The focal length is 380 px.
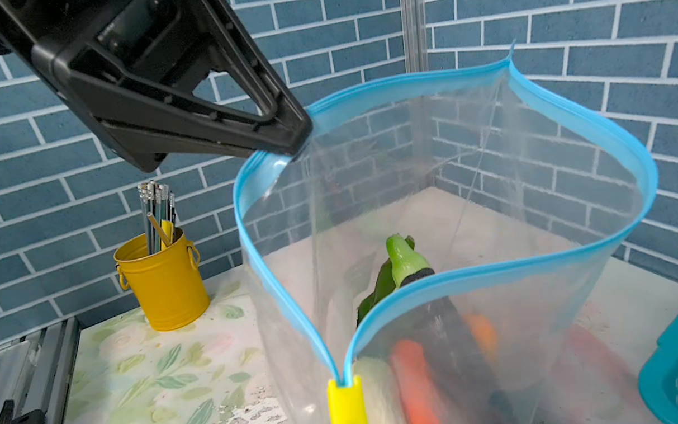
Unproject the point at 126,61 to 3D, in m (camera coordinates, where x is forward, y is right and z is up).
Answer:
(0.138, -0.073, 0.048)

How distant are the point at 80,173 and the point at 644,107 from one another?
2.550ft

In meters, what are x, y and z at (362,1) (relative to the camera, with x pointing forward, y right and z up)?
(0.728, 0.046, 0.356)

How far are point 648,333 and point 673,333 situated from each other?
0.167 m

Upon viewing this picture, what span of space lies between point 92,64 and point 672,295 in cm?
58.2

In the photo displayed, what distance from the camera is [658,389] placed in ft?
0.740

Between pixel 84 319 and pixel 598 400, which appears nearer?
pixel 598 400

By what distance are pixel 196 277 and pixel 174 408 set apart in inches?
7.45

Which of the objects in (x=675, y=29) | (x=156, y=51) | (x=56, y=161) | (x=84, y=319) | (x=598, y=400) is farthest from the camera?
(x=84, y=319)

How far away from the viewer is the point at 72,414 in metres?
0.445

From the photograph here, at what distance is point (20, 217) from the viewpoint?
22.50 inches

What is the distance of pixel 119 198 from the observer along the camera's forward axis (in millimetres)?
623

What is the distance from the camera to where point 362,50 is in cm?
75.3

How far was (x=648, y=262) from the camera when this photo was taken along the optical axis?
1.648ft

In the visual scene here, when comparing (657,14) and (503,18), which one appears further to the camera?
(503,18)

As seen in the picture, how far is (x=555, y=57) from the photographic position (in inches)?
21.60

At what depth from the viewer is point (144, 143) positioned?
0.503 ft
